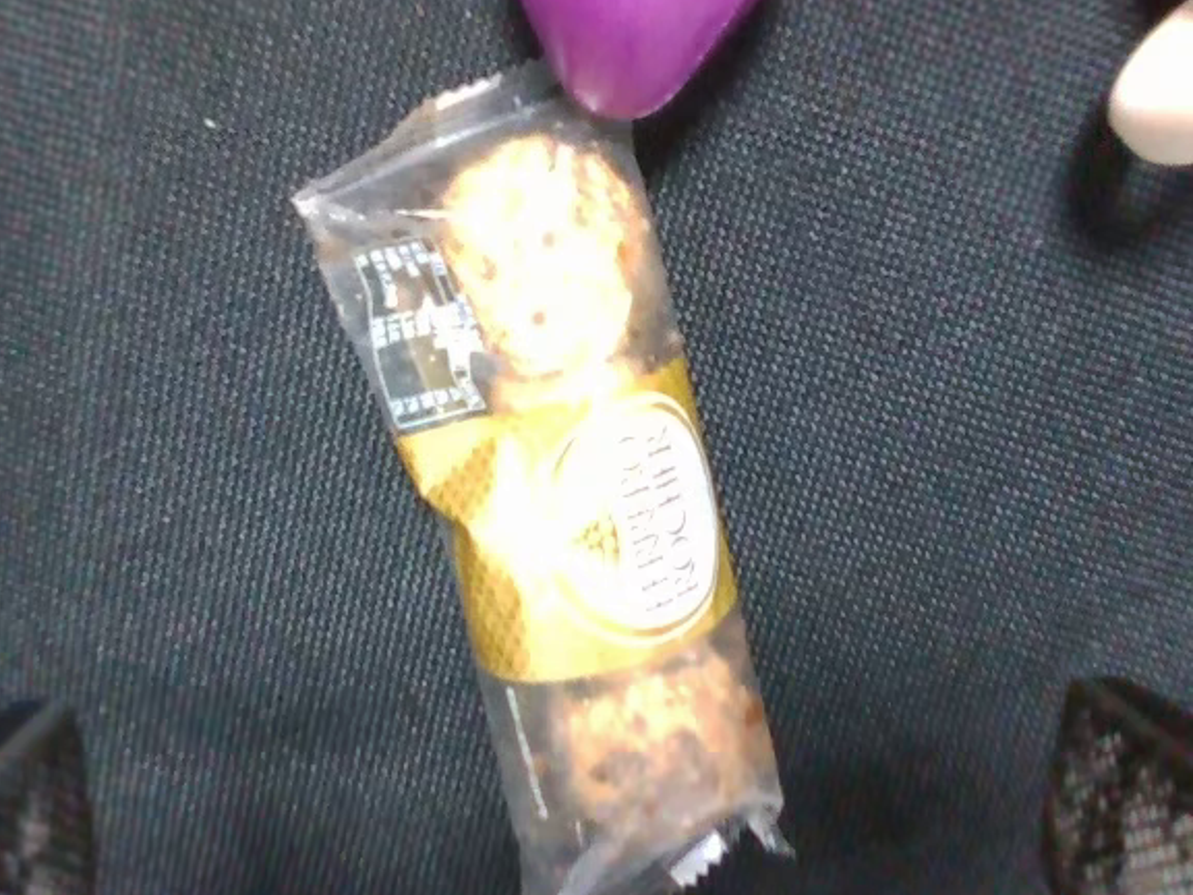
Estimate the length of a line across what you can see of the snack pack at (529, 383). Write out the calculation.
Actual size ≈ 13.4 cm
Endpoints: (439, 96), (687, 885)
Size in the image = √((687 - 439)² + (885 - 96)²) = 827 px
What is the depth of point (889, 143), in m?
0.204
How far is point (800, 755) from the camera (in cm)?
22.9
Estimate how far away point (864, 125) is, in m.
0.204
